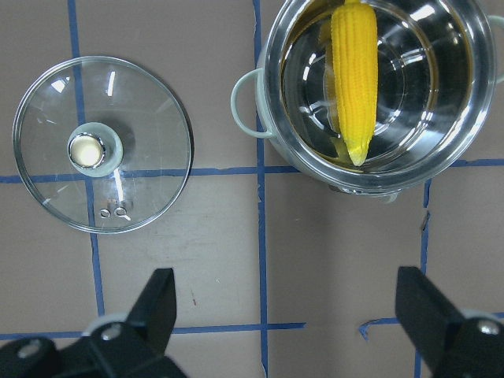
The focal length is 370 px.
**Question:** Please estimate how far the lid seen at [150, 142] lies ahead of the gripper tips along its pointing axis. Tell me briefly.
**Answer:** The axial distance from the jaws to the lid seen at [150, 142] is 0.35 m.

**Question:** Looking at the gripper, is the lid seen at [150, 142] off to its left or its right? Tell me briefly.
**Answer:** From the hand's current position, the lid seen at [150, 142] is to the left.

